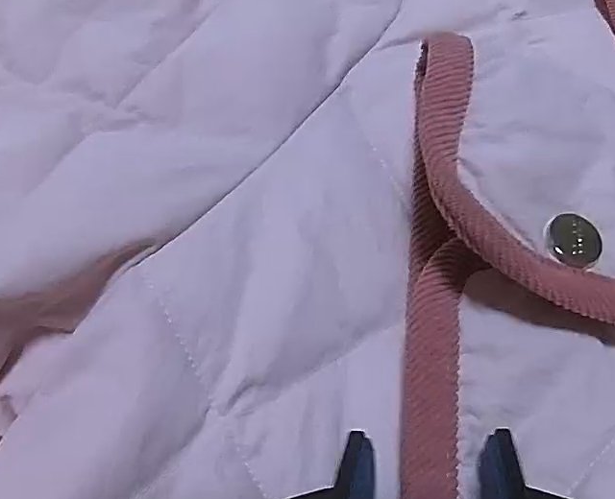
Please give distance of the metal snap button at (574, 239) from pixel (360, 358). Use a full sentence.

Taking depth into account, the metal snap button at (574, 239) and pixel (360, 358) are 0.057m apart.

quick check: the metal snap button at (574, 239) or the pale pink quilted jacket at (197, 218) closer to cam? Use a full sentence.

Weighing the metal snap button at (574, 239) against the pale pink quilted jacket at (197, 218) for camera distance, the nearer is the metal snap button.

Pixel (259, 266): more than 0.1m from the lens or not?

yes

What's the range from the camera to pixel (365, 336)? Use a full sentence.

Relative to the camera, pixel (365, 336) sits at a depth of 0.138m.

For this image, determine the depth of pixel (360, 358). Use a full sentence.

Pixel (360, 358) lies at roughly 0.135m from the camera.

Using depth, how far is pixel (365, 336) from pixel (450, 273)? Use a full sentence.

As the crow flies, pixel (365, 336) to pixel (450, 273) is 0.026m.

Camera-to-pixel (450, 273) range? Use a full sentence.

Pixel (450, 273) lies at roughly 0.127m from the camera.

Camera distance of pixel (333, 453)? Use a full sentence.

Measured from the camera, pixel (333, 453) is 0.124m away.

